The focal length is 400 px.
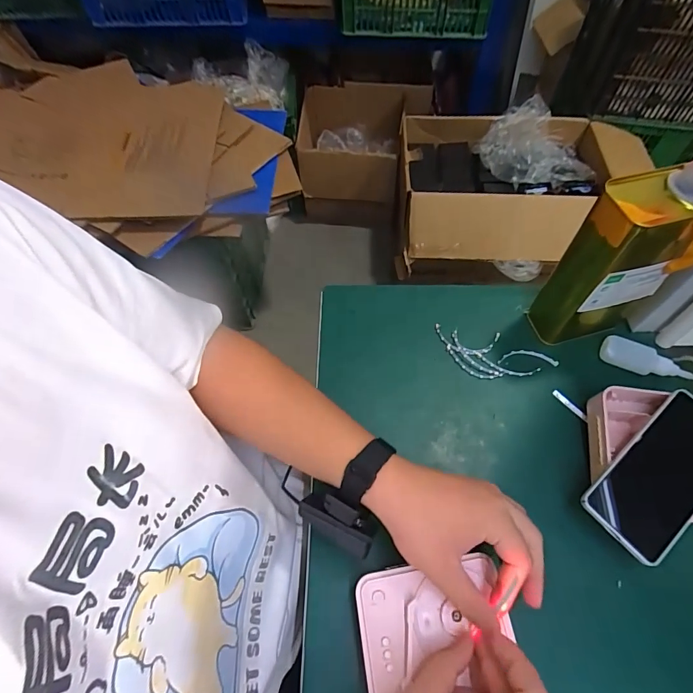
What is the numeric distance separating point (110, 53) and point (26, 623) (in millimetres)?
1649

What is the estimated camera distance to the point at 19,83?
1217 mm

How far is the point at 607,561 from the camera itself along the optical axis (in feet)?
1.291

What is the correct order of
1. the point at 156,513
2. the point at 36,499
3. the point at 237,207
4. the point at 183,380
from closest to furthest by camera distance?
the point at 36,499 → the point at 156,513 → the point at 183,380 → the point at 237,207

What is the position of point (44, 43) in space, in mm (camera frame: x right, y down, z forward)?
(-880, -888, 1294)

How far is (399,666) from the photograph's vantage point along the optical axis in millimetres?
314

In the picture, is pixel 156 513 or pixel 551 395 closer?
pixel 156 513

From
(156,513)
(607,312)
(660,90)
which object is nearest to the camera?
(156,513)

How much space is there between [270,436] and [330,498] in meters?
0.081

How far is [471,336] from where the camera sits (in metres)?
0.496

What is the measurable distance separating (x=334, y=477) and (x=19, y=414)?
0.773 ft

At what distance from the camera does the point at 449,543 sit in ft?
1.012

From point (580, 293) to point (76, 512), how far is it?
0.476 metres

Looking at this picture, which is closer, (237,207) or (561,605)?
(561,605)

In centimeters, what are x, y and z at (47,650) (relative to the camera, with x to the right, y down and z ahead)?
(-15.1, 15.6, 21.4)

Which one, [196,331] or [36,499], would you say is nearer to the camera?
[36,499]

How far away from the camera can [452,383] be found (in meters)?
0.479

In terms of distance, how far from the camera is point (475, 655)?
301 millimetres

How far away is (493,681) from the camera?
279 millimetres

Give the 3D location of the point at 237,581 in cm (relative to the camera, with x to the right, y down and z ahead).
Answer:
(-9.8, 21.7, 37.4)

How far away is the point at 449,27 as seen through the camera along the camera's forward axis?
1.208 metres

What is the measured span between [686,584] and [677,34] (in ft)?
4.533

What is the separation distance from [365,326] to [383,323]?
2.4 centimetres
